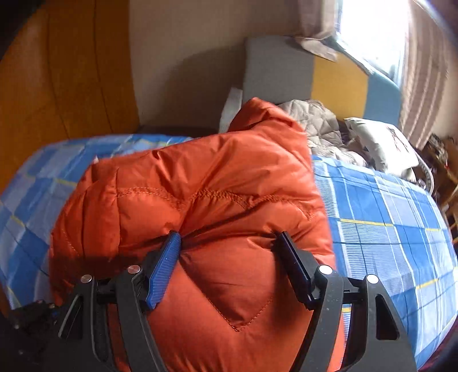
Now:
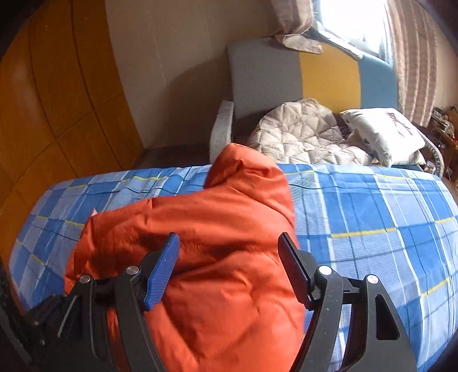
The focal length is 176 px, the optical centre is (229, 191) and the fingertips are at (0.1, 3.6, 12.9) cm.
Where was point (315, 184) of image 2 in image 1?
[324, 173]
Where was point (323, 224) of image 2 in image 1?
[333, 208]
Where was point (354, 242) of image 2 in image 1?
[359, 229]
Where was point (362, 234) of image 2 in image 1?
[366, 224]
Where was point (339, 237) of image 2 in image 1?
[347, 222]
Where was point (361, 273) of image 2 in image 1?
[367, 256]
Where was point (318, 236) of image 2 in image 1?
[329, 218]
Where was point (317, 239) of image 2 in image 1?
[328, 220]
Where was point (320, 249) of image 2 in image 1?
[331, 229]
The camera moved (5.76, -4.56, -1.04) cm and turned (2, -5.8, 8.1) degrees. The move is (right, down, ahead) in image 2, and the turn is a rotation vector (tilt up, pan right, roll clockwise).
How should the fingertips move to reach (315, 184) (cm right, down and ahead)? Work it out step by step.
Match in image 1: (324, 173)
Lens distortion: too large to triangulate
Depth: about 33.0 cm
Right of the camera: about 17.4 cm
Down from the camera: about -1.4 cm
From the fingertips = (right, down, depth) - fingertips = (17.4, -1.4, 33.0) - (0.1, 3.6, 12.9) = (17.3, -5.0, 20.1) cm
If I closed now, would that point be between the fingertips? no
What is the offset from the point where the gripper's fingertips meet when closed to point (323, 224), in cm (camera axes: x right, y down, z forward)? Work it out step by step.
Match in image 1: (333, 208)
Lens distortion: too large to triangulate
Depth: about 27.0 cm
Right of the camera: about 16.1 cm
Down from the camera: about 5.7 cm
From the fingertips = (right, down, depth) - fingertips = (16.1, 5.7, 27.0) - (0.1, 3.6, 12.9) = (16.0, 2.1, 14.1) cm
If I closed now, would that point be between the fingertips? no
